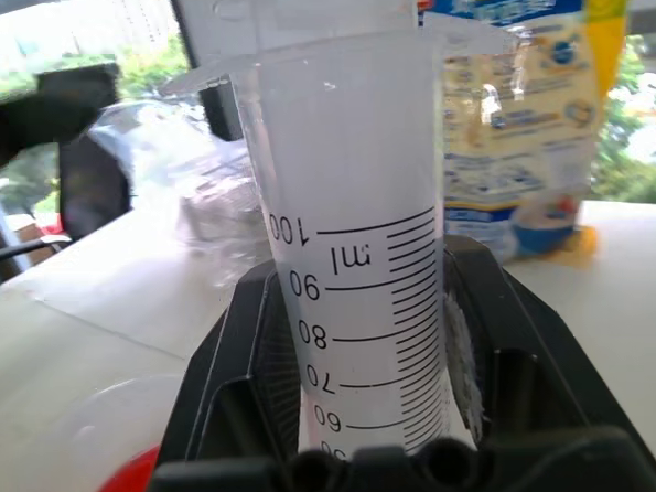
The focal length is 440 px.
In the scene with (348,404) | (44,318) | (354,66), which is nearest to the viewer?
(354,66)

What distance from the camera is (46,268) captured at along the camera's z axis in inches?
22.18

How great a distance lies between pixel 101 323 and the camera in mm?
441

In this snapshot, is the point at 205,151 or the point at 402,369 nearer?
the point at 402,369

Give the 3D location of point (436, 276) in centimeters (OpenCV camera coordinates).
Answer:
(2.0, 0.5, 7.9)

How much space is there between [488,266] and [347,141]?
0.032 metres

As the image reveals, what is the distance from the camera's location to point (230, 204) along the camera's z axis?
475mm

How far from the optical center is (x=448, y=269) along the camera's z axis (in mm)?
80

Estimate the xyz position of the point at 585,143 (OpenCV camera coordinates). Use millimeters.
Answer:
(211, -84, 358)

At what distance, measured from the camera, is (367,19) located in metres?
0.067

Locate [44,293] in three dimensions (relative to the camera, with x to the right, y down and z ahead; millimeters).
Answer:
(-338, 57, 511)

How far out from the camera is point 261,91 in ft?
0.224

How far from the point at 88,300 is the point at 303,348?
480 millimetres

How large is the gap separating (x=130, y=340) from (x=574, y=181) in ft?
1.383

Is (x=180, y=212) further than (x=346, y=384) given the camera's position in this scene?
Yes

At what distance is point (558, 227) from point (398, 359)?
1.175 ft

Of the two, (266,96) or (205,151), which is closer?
(266,96)

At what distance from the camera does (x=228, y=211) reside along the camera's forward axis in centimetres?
47.4

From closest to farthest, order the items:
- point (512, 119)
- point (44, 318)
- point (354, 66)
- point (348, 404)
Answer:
point (354, 66), point (348, 404), point (512, 119), point (44, 318)

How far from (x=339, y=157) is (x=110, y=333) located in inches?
16.94

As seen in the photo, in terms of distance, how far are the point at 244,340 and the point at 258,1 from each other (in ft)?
0.170

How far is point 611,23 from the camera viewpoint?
13.28 inches

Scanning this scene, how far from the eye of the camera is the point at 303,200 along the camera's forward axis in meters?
0.071
